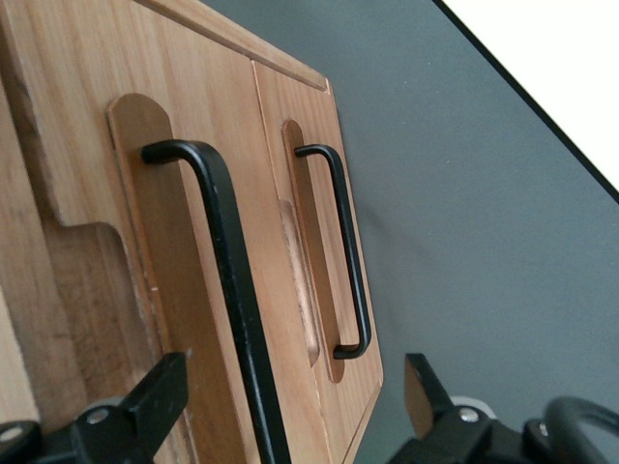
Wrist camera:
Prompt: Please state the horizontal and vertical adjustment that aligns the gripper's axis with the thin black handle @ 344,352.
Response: Right: 33 mm, then down: 60 mm.

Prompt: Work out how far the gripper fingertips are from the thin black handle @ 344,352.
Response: 151 mm.

